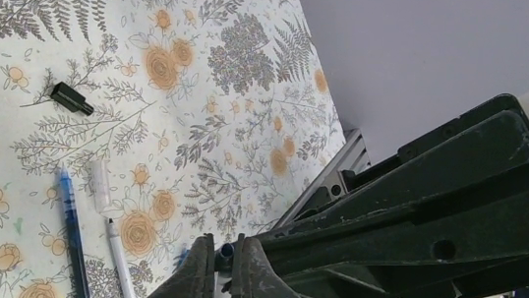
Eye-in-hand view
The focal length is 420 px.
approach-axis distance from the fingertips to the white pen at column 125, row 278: 0.096 meters
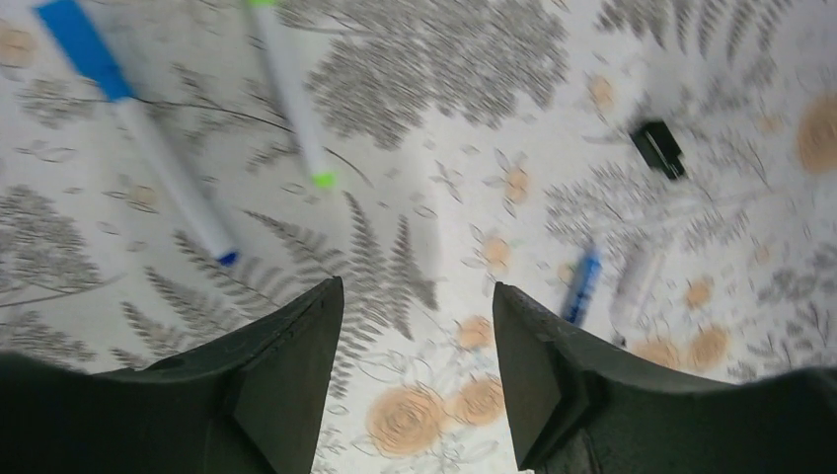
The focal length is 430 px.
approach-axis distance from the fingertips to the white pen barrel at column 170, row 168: 0.050 meters
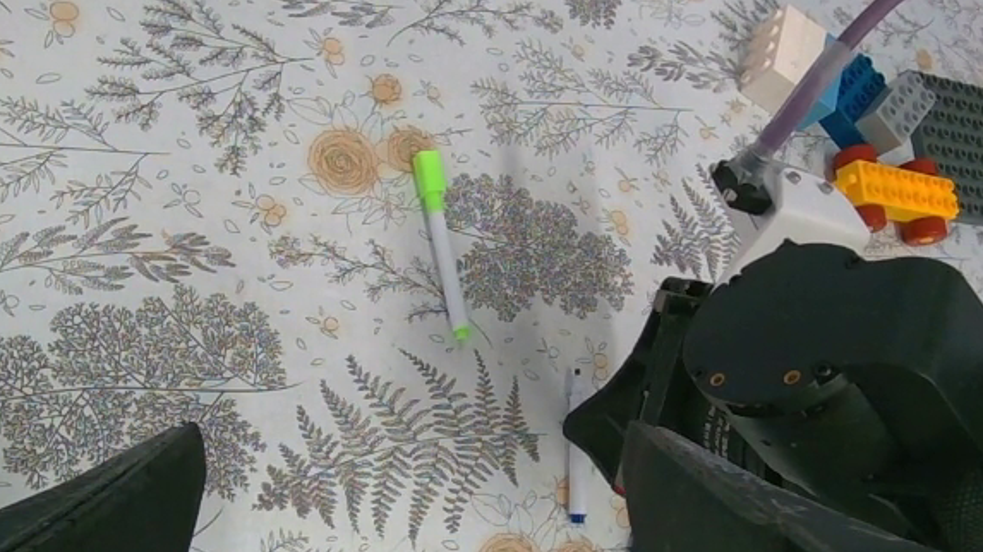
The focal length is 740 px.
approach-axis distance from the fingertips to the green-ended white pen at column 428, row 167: 0.260 meters
